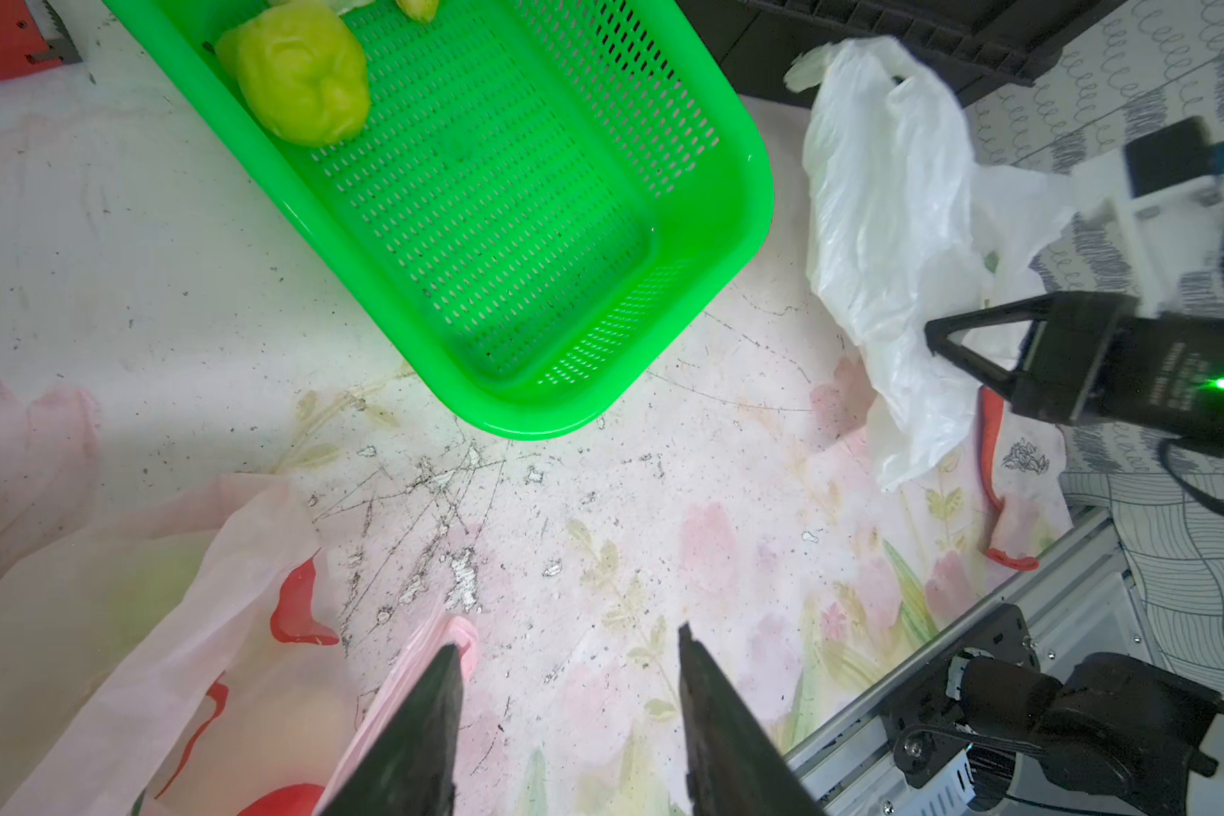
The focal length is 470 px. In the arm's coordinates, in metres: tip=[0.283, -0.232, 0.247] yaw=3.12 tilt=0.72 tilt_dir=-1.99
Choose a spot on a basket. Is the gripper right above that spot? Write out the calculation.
Basket: at (536, 213)
Going straight down, the gripper lands at: (457, 552)
Error right in the image: about 0.046 m
Error up in the image: about 0.230 m
Image right, in the arm's axes = (cos(yaw), sin(yaw)) = (cos(3.12), sin(3.12)) = (-1.000, 0.022)
Image up, in the arm's axes = (-sin(yaw), cos(yaw)) = (-0.022, -1.000)
Move = error right * image right + error up * image up = 0.046 * (-1.000, 0.022) + 0.230 * (-0.022, -1.000) = (-0.051, -0.229) m
New position = tip + move = (0.283, -0.232) + (-0.051, -0.229) = (0.232, -0.461) m
Length of the move = sqrt((-0.051)^2 + (-0.229)^2) = 0.235 m
Lined up (within 0.02 m)? 0.235 >= 0.02, so no
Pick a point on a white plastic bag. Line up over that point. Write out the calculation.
White plastic bag: at (922, 218)
Going straight down, the gripper lands at: (457, 552)
Error right in the image: about 0.298 m
Error up in the image: about 0.213 m
Image right, in the arm's axes = (cos(yaw), sin(yaw)) = (cos(3.12), sin(3.12)) = (-1.000, 0.022)
Image up, in the arm's axes = (-sin(yaw), cos(yaw)) = (-0.022, -1.000)
Move = error right * image right + error up * image up = 0.298 * (-1.000, 0.022) + 0.213 * (-0.022, -1.000) = (-0.303, -0.206) m
New position = tip + move = (0.283, -0.232) + (-0.303, -0.206) = (-0.020, -0.438) m
Length of the move = sqrt((-0.303)^2 + (-0.206)^2) = 0.366 m
Lined up already (within 0.02 m)? 0.366 >= 0.02, so no
